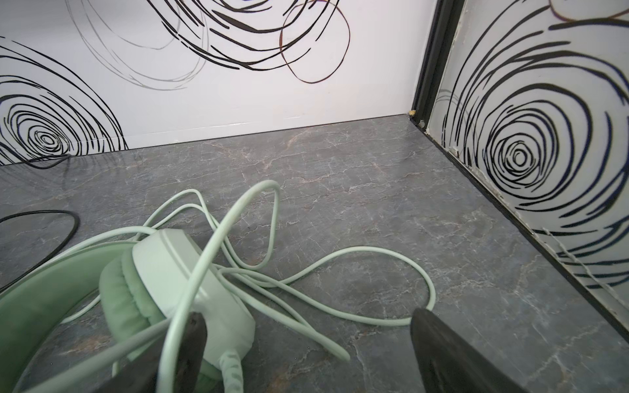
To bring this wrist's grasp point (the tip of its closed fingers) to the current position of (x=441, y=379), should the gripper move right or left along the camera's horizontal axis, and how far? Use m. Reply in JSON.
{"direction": "right", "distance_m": 0.048}

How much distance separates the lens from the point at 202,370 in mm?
111

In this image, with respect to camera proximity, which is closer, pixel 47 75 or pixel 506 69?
pixel 506 69

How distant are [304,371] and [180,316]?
0.419ft

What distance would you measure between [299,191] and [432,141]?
23.9 centimetres

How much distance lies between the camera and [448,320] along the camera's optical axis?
17.7 cm

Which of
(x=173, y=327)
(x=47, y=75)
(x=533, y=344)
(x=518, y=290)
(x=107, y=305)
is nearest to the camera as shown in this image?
(x=173, y=327)

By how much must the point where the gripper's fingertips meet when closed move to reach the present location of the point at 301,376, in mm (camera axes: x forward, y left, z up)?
(65, 3, -72)

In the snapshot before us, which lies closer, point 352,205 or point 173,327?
point 173,327

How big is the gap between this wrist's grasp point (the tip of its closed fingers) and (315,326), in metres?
0.101

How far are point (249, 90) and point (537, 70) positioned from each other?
0.414 m

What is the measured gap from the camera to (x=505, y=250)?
0.216 m

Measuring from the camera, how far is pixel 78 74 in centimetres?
38.5

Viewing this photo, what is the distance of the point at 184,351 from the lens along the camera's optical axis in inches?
3.10

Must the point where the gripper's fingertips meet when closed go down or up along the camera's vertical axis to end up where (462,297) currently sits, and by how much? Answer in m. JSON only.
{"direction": "down", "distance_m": 0.032}

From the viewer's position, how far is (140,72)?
1.275 ft

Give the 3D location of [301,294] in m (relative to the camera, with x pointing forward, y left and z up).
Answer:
(0.199, 0.005, -0.084)

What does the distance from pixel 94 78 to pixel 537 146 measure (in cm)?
67.8

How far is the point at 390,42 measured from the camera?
0.389 m

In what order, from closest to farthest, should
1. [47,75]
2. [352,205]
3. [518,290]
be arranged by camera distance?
[518,290] → [352,205] → [47,75]

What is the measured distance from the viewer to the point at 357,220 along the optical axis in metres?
0.256

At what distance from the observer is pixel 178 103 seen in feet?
1.390

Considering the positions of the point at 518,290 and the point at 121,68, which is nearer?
the point at 518,290

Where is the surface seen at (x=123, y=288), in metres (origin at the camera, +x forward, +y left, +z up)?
(0.111, 0.093, -0.044)

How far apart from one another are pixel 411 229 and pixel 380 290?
80mm

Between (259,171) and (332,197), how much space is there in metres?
0.125

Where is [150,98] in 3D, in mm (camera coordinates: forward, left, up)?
(414, 295, 172)
